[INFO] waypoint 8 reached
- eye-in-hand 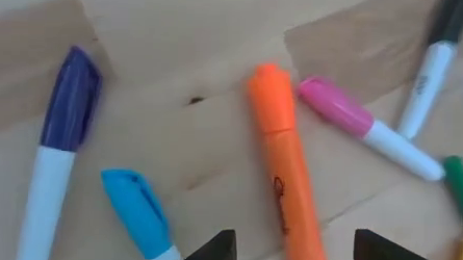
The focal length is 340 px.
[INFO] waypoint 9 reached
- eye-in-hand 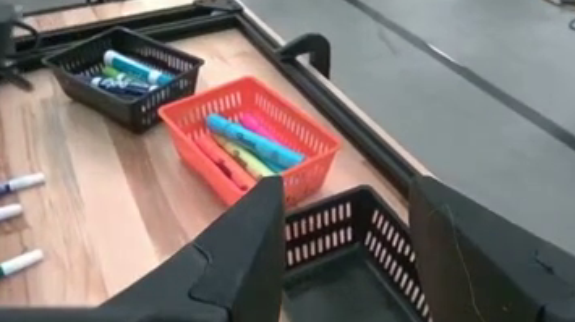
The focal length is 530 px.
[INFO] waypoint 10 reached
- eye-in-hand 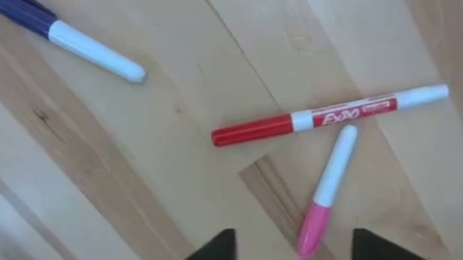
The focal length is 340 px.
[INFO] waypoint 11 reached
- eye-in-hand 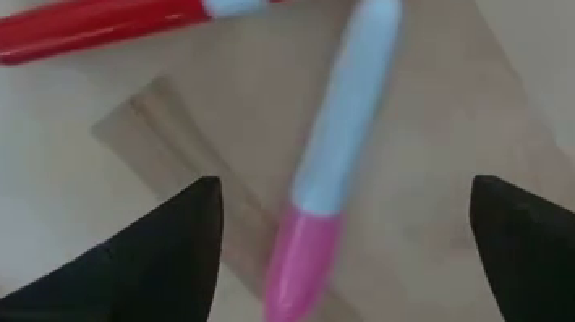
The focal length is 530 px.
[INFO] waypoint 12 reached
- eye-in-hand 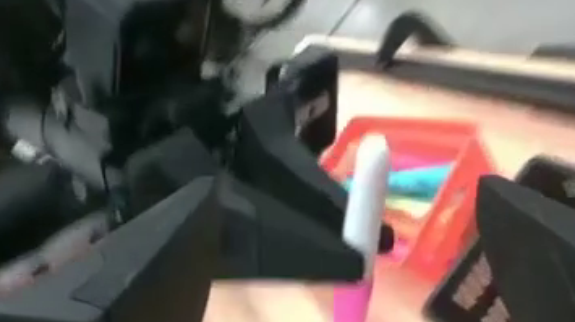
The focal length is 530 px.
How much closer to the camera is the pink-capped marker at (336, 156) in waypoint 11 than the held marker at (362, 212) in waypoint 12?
3.9 centimetres
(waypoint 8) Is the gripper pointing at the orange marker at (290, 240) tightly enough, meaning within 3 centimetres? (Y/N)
Y
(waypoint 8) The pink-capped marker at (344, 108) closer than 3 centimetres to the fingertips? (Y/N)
N
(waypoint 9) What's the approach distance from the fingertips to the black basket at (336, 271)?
~25.2 centimetres
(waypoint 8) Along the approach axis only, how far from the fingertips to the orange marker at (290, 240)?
~3.1 centimetres
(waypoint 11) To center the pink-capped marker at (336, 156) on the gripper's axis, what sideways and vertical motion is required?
0.2 centimetres to the left, 0.3 centimetres up
